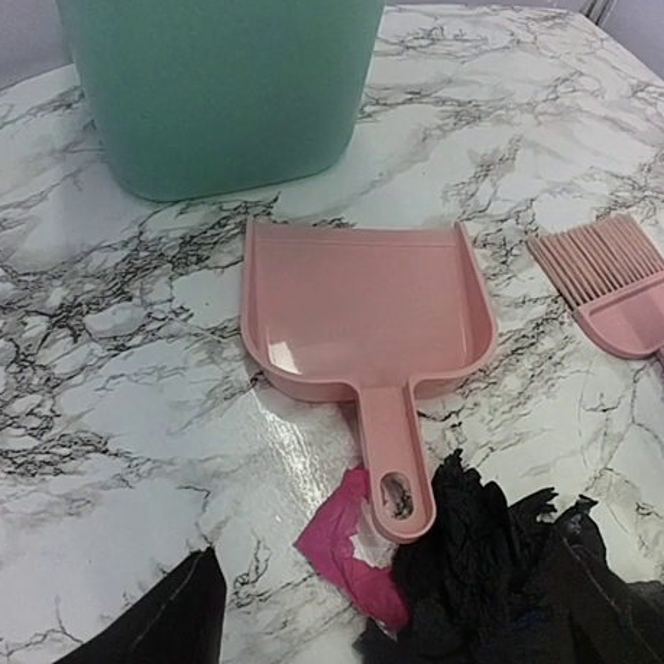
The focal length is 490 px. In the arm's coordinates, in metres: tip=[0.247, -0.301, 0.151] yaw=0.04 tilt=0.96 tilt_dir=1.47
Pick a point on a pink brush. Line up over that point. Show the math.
Pink brush: at (627, 298)
Going straight down, the gripper lands at: (337, 579)
Gap right in the image ~ 0.207 m
Gap up in the image ~ 0.179 m
Image right, in the arm's axes = (cos(yaw), sin(yaw)) = (cos(0.04), sin(0.04)) = (0.999, 0.040)
Image up, in the arm's axes = (-sin(yaw), cos(yaw)) = (-0.040, 0.999)
Move = gap right * image right + gap up * image up = 0.207 * (0.999, 0.040) + 0.179 * (-0.040, 0.999) = (0.200, 0.187) m
Goal = tip + move = (0.247, -0.301) + (0.200, 0.187) = (0.447, -0.114) m
Length of the move = sqrt(0.200**2 + 0.187**2) = 0.274 m
Already lined up (within 0.02 m)? 0.274 >= 0.02, so no
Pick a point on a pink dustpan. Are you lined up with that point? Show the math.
Pink dustpan: at (369, 317)
Going straight down, the gripper lands at: (337, 579)
Gap right in the image ~ 0.017 m
Gap up in the image ~ 0.147 m
Image right, in the arm's axes = (cos(yaw), sin(yaw)) = (cos(0.04), sin(0.04)) = (0.999, 0.040)
Image up, in the arm's axes = (-sin(yaw), cos(yaw)) = (-0.040, 0.999)
Move = gap right * image right + gap up * image up = 0.017 * (0.999, 0.040) + 0.147 * (-0.040, 0.999) = (0.011, 0.148) m
Goal = tip + move = (0.247, -0.301) + (0.011, 0.148) = (0.258, -0.153) m
Length of the move = sqrt(0.011**2 + 0.148**2) = 0.148 m
Lined up (within 0.02 m)? 0.148 >= 0.02, so no
